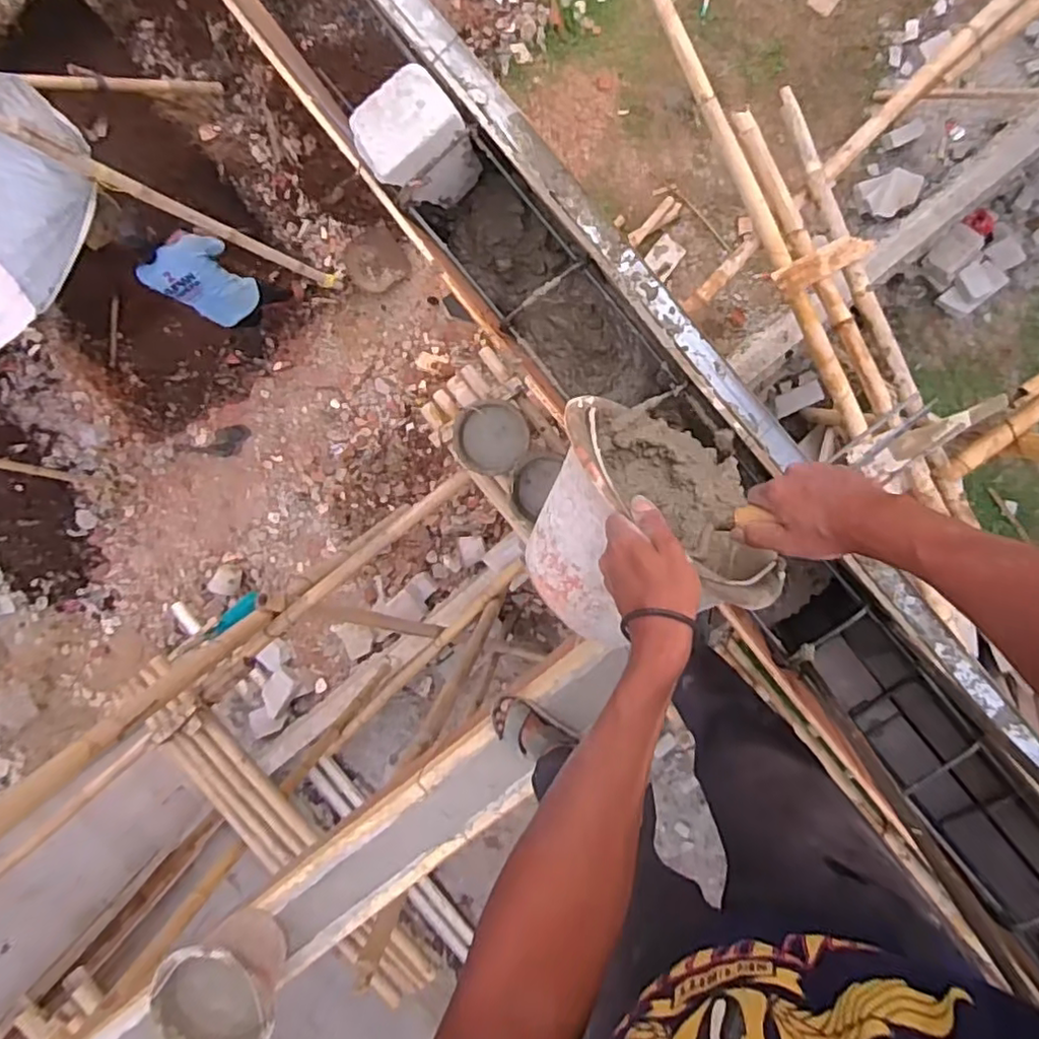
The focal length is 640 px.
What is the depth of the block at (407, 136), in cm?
76.1
